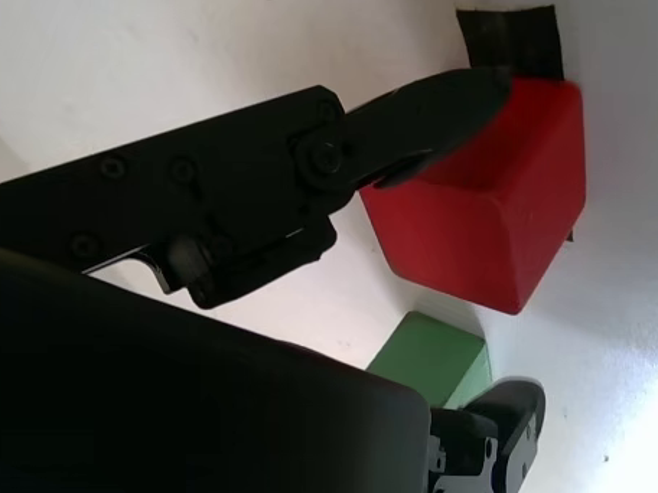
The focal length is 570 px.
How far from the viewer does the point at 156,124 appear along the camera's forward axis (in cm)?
32.9

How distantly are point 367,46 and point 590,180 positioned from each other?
0.09 metres

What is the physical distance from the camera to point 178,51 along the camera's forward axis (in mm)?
263

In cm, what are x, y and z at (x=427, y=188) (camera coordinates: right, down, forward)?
(2.4, -1.4, 13.8)

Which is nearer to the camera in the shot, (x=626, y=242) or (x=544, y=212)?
(x=544, y=212)

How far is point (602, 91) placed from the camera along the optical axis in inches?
5.77

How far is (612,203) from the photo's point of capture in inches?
6.71

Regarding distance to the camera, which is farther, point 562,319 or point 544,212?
point 562,319

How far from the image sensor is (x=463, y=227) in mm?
140

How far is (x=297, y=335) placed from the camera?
0.43 meters

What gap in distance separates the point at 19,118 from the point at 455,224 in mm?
429

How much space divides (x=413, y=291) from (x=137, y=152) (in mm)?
220

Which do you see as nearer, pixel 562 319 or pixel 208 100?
pixel 562 319

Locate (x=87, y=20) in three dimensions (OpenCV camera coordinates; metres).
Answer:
(-0.119, -0.112, 0.292)

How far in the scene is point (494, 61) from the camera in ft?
0.53

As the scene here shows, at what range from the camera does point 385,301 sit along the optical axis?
312 millimetres

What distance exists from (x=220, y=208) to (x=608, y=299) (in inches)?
6.52

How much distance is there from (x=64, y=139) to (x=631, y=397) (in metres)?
0.40

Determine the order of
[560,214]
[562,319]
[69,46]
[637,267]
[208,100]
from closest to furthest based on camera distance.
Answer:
[560,214]
[637,267]
[562,319]
[208,100]
[69,46]

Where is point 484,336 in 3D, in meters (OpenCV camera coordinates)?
(0.077, 0.045, 0.276)

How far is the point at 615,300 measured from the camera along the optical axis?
0.20m

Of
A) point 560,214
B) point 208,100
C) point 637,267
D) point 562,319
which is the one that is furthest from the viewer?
point 208,100

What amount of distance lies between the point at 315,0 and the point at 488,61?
0.209 feet
